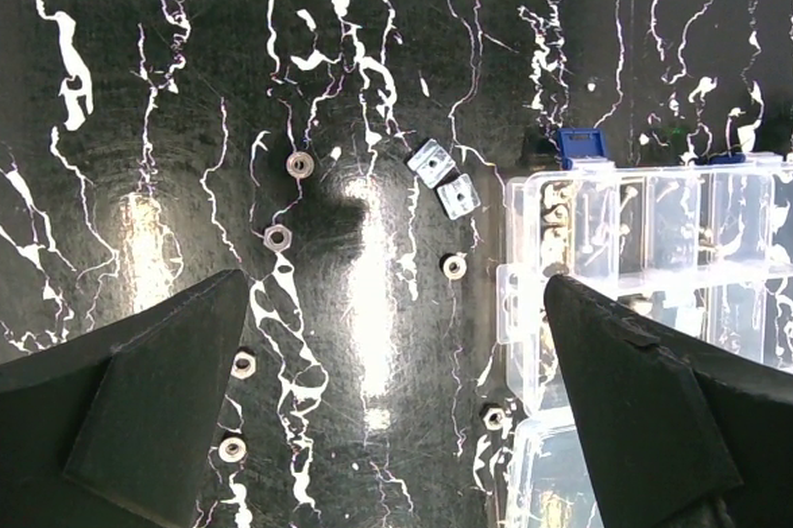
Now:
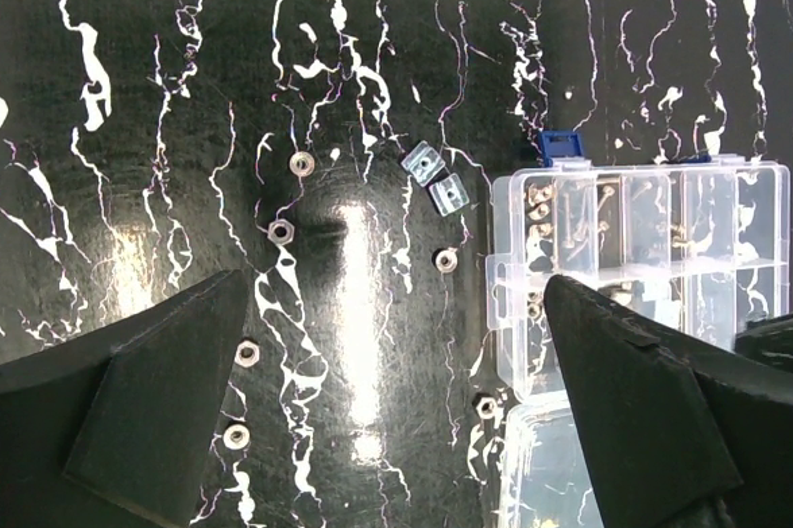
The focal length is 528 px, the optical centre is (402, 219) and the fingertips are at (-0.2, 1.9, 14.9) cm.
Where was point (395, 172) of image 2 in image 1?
[400, 173]
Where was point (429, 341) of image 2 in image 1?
[435, 350]
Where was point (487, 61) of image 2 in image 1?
[503, 50]
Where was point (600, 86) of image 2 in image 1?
[627, 77]
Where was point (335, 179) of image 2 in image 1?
[336, 181]
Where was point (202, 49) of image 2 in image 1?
[191, 39]
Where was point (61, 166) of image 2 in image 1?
[40, 168]
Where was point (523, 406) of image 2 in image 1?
[533, 419]
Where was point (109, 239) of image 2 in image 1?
[94, 245]
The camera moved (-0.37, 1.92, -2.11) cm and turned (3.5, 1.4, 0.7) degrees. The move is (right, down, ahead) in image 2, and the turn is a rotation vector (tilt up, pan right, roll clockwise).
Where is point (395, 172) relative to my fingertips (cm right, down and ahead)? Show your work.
In image 1: (400, 173)
Lens distortion: small
Without the rotation = (400, 173) rotated by (-3.5, -1.4, -0.7) degrees = (387, 205)
Parallax in y = 205 - 172 = 33 px
Pixels from centre = 205 - 219 = -14 px
Depth = (focal length * move down - pixels from centre * move ahead) / parallax = (528 * 1.92 - (-14) * (-2.11)) / 33 = (1013.76 - 29.54) / 33 = 984.22 / 33 = 29.8 cm
Right of the camera = (x - centre x) * depth / focal length = (395 - 402) * 29.8 / 528 = -0.4 cm
Down from the camera = (y - centre y) * depth / focal length = (172 - 219) * 29.8 / 528 = -2.7 cm
From the fingertips = (right, down, depth) - fingertips = (-0.4, -2.7, 29.8) - (-0.2, 1.9, 14.9) = (-0.2, -4.6, 14.9) cm
Between the fingers? no
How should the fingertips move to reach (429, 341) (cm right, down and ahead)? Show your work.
In image 1: (435, 350)
Lens distortion: small
Without the rotation = (435, 350) rotated by (-3.5, -1.4, -0.7) degrees = (424, 384)
Parallax in y = 384 - 341 = 43 px
Pixels from centre = 384 - 219 = 165 px
Depth = (focal length * move down - pixels from centre * move ahead) / parallax = (528 * 1.92 - 165 * (-2.11)) / 43 = (1013.76 - (-348.15)) / 43 = 1361.91 / 43 = 31.7 cm
Right of the camera = (x - centre x) * depth / focal length = (429 - 402) * 31.7 / 528 = 1.6 cm
Down from the camera = (y - centre y) * depth / focal length = (341 - 219) * 31.7 / 528 = 7.3 cm
From the fingertips = (right, down, depth) - fingertips = (1.6, 7.3, 31.7) - (-0.2, 1.9, 14.9) = (1.8, 5.4, 16.8) cm
Between the fingers? no
